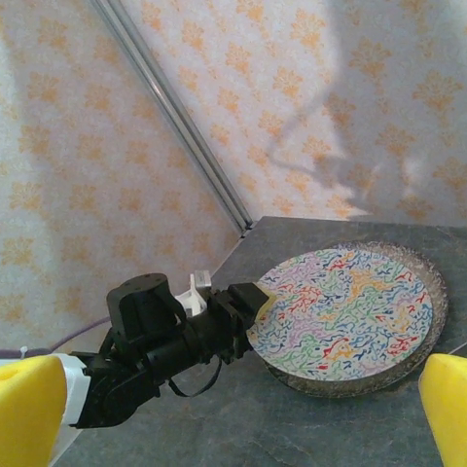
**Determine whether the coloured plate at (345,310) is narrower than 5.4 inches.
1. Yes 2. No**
2

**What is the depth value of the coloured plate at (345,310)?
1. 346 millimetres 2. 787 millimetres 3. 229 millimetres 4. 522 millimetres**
4

